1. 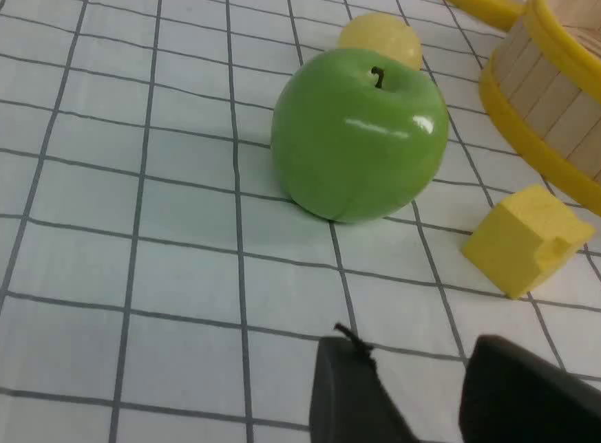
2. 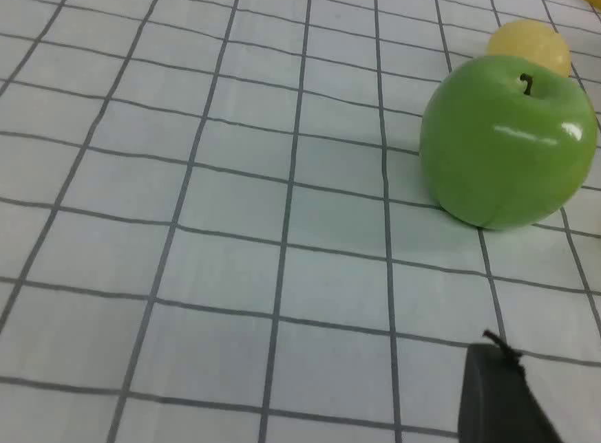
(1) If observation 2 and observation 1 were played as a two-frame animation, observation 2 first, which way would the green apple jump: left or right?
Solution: left
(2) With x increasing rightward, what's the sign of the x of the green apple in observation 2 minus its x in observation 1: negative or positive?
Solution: positive
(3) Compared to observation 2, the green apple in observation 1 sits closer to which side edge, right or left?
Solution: left
